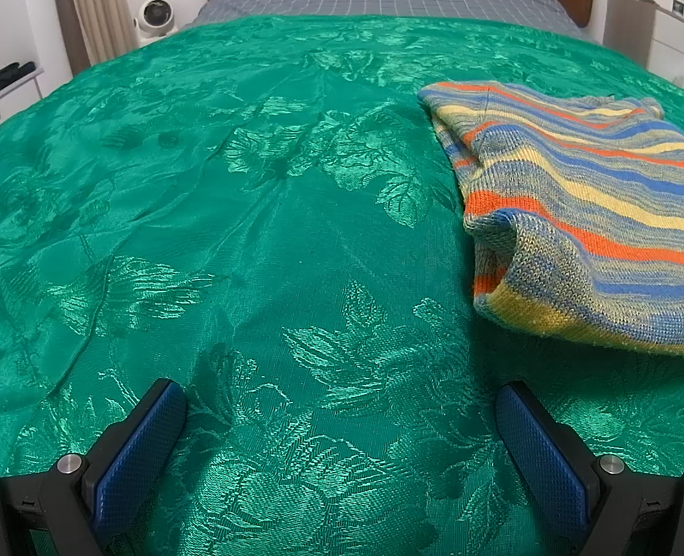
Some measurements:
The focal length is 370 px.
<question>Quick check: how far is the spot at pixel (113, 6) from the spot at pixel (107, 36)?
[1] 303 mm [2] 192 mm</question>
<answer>2</answer>
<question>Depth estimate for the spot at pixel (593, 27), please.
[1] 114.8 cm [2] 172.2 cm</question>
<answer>1</answer>
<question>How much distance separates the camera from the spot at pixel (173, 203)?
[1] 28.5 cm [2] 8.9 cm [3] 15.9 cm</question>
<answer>3</answer>
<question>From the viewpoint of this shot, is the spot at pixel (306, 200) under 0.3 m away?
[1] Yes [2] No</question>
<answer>1</answer>
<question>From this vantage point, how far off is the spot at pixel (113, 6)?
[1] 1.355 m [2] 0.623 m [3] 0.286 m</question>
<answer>1</answer>
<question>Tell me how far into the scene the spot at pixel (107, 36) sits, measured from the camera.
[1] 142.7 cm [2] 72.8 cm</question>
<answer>1</answer>
